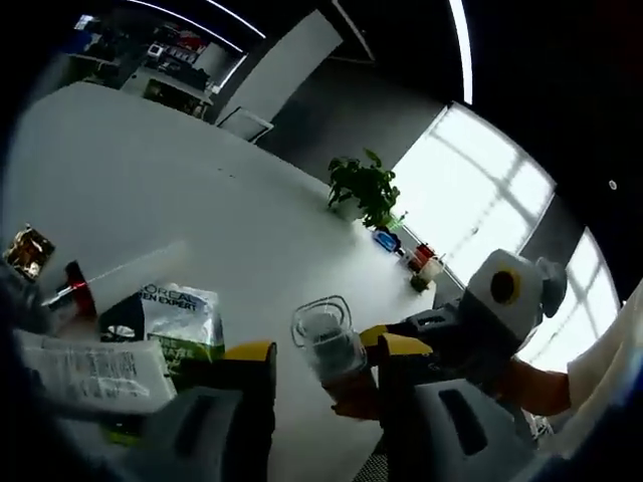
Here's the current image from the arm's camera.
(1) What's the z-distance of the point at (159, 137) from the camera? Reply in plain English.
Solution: Seen from the camera, the point at (159, 137) lies at a depth of 36.4 cm.
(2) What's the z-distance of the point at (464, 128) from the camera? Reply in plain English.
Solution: The point at (464, 128) lies at roughly 197.6 cm from the camera.
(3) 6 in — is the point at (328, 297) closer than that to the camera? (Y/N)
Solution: N
